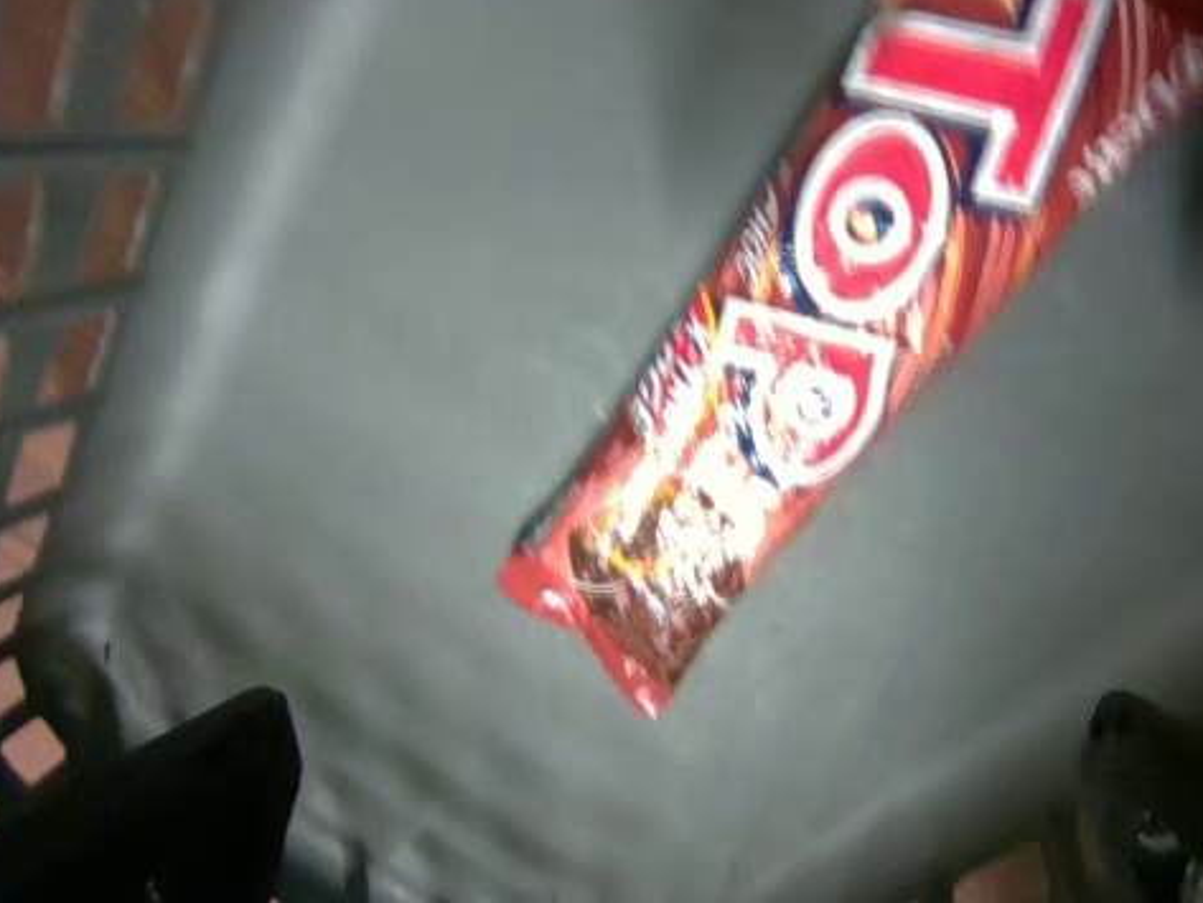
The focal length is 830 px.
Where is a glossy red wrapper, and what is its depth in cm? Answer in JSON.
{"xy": [1010, 87], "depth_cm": 12.1}
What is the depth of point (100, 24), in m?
0.126
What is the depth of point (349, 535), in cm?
21.3
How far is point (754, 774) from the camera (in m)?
0.212
